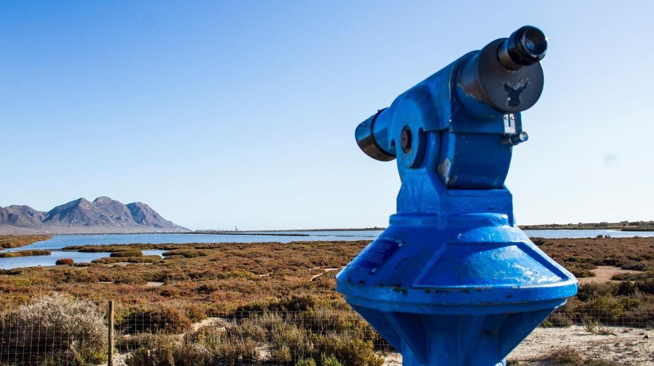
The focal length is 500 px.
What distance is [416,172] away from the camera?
1.70m

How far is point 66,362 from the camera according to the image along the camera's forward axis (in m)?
7.79

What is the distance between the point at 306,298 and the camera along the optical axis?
11719 millimetres

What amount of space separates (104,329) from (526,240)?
8301 millimetres

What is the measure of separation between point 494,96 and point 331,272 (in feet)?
71.9

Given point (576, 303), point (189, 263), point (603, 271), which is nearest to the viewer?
point (576, 303)

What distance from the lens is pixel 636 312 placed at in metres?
10.1

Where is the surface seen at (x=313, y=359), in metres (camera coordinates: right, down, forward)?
(-0.20, 2.59, 7.30)

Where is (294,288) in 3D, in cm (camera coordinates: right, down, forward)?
(-106, 344, 1627)

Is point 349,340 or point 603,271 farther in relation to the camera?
point 603,271

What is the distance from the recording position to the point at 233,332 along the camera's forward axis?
865 centimetres

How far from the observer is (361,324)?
889cm

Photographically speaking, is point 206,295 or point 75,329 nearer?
point 75,329

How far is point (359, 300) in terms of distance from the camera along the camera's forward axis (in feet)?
5.26

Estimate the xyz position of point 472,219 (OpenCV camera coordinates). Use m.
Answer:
(0.45, 0.12, 1.55)

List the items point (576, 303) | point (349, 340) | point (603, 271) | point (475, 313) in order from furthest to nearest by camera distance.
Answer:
1. point (603, 271)
2. point (576, 303)
3. point (349, 340)
4. point (475, 313)

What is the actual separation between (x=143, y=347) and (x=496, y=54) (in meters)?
7.49

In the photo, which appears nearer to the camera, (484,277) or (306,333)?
(484,277)

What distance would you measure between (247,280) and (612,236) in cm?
5940

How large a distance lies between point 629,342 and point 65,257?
47.1 meters

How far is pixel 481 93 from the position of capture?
1.43 m

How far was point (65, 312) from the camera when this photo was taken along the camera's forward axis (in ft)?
27.5

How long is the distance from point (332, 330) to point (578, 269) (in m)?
15.5
